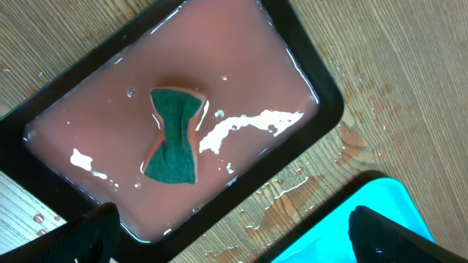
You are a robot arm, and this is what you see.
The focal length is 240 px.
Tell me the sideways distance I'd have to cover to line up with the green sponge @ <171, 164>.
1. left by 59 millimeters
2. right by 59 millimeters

1

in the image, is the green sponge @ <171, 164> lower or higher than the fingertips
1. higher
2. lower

1

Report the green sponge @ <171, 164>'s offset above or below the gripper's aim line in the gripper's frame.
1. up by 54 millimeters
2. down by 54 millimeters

2

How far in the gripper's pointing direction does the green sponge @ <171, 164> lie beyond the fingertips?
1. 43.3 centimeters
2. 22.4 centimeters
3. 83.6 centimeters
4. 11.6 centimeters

4

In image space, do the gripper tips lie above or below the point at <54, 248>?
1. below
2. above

2

